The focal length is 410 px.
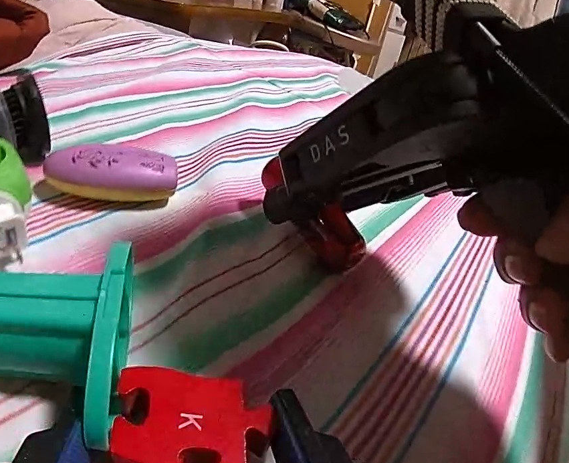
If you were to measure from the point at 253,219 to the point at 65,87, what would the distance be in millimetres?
243

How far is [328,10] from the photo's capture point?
64.91 inches

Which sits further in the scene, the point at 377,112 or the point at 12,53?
the point at 12,53

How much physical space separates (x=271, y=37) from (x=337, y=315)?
132.6 centimetres

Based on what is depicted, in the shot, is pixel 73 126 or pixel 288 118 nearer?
pixel 73 126

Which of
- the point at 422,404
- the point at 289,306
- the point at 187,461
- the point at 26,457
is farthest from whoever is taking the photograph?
the point at 289,306

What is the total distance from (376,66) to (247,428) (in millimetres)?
2386

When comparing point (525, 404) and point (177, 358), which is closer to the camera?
point (177, 358)

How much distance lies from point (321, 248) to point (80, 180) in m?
0.128

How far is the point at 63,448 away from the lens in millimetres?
73

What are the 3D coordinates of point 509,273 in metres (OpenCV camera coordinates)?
(0.077, 0.011, 0.124)

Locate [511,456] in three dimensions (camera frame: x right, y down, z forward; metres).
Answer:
(0.114, 0.095, 0.150)

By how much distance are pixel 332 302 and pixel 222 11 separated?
3.156ft

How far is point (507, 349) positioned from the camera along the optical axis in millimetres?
210

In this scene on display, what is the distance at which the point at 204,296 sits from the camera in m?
0.173

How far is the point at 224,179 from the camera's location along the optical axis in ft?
0.857

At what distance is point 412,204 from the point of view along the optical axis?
1.048 feet

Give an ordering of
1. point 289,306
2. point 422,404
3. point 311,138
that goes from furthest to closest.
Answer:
point 289,306 > point 422,404 > point 311,138

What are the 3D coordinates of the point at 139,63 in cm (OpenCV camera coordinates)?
(-15.6, -20.0, 42.8)

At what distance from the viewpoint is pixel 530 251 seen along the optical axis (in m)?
0.117

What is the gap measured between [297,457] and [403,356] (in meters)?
0.109

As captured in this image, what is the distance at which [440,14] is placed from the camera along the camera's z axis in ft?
0.330

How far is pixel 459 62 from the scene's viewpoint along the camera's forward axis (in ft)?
0.310
